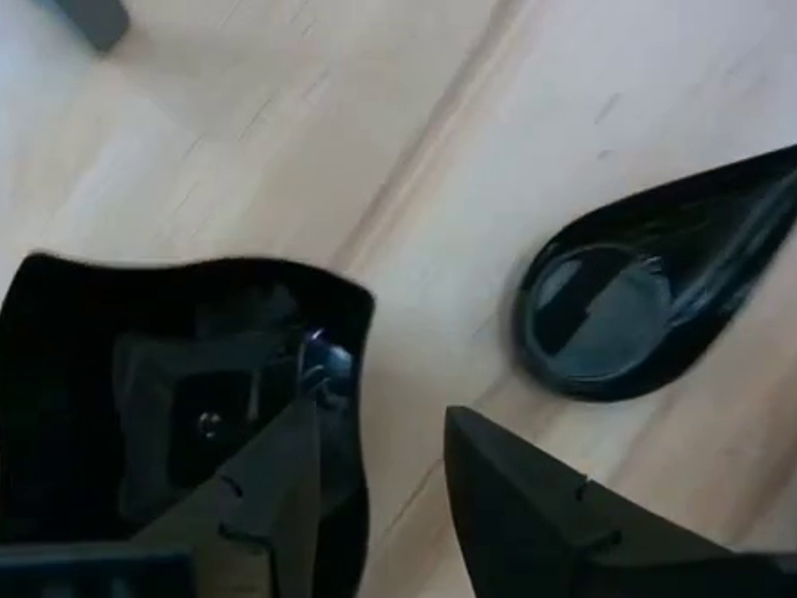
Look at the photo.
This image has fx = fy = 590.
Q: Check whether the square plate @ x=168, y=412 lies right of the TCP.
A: no
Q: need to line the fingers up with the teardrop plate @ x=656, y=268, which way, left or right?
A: right
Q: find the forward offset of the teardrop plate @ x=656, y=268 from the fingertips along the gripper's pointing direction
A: 2.7 inches
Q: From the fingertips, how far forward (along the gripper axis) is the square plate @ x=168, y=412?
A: 1.6 inches
